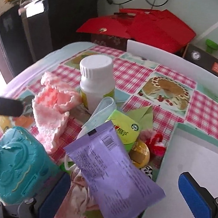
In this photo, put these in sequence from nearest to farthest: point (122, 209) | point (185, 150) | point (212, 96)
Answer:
point (122, 209) < point (185, 150) < point (212, 96)

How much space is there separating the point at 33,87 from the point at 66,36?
0.44 metres

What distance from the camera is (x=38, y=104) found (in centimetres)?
19.7

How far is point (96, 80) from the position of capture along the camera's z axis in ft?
0.62

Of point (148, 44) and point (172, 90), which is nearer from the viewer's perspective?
point (172, 90)

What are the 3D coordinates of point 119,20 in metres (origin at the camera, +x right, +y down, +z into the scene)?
(0.036, -0.425, 0.531)

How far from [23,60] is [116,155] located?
709 millimetres

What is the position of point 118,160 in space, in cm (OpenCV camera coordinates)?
(0.8, 4.7, 11.7)

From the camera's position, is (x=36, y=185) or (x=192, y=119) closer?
(x=36, y=185)

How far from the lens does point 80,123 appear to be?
9.34 inches

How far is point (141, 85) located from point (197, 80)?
218 millimetres

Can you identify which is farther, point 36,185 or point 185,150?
point 185,150

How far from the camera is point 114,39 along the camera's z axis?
2.002ft

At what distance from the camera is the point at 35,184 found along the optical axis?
99 mm

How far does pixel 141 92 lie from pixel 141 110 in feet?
0.20

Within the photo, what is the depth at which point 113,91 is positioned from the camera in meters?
0.22

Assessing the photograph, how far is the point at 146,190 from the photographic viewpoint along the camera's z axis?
9.7 centimetres

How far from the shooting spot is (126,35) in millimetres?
466

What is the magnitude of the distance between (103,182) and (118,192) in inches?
0.66

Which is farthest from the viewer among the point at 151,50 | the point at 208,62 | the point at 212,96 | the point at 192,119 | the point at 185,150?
the point at 151,50

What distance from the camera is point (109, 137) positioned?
0.14 m

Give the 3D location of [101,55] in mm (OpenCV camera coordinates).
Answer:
(-14, -86, 202)

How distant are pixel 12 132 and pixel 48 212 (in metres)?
0.11
